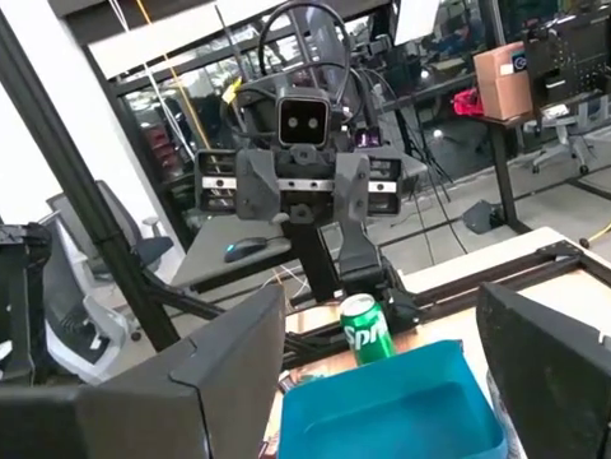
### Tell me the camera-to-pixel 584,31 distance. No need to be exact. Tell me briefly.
2.0 metres.

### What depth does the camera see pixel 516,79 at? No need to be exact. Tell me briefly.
Maybe 2.1 metres.

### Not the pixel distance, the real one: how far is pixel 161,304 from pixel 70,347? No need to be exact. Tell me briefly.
I'd say 1.3 metres.

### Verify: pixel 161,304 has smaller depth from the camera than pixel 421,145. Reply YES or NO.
YES

